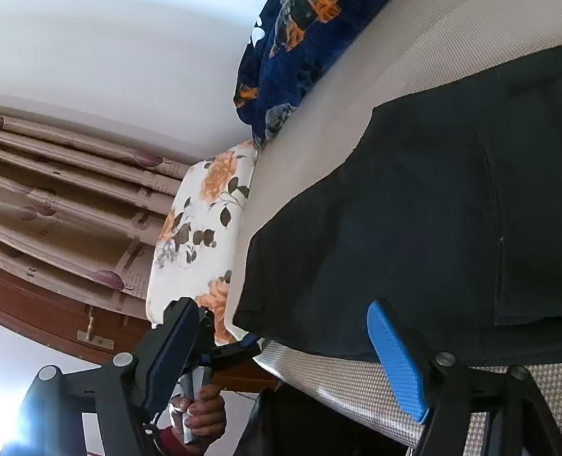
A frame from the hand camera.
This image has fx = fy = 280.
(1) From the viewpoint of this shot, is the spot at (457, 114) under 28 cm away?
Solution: yes
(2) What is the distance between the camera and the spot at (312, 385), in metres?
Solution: 0.281 m
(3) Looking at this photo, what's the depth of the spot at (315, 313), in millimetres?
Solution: 300 mm
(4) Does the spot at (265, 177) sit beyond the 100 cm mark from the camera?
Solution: no
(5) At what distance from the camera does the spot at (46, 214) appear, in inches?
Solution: 35.0 in
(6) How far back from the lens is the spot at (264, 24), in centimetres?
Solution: 50.7 cm
